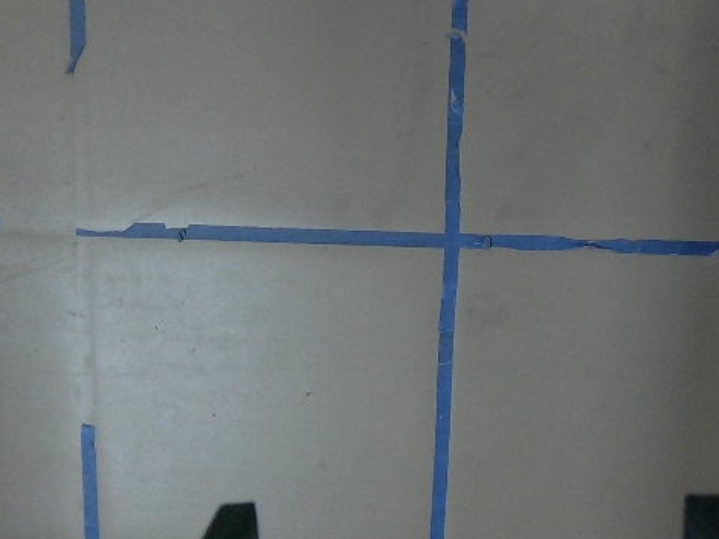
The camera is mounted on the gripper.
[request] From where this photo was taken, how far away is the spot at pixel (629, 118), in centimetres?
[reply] Roughly 44.7 cm from the viewpoint.
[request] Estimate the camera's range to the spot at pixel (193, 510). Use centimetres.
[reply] 51.8 cm, roughly.
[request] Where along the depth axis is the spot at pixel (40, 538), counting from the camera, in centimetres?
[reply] The camera is 53.1 cm from the spot at pixel (40, 538).
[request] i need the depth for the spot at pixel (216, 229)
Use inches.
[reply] Approximately 19.0 in.
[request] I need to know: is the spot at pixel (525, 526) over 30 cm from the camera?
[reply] yes
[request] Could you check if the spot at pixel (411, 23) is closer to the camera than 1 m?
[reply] yes
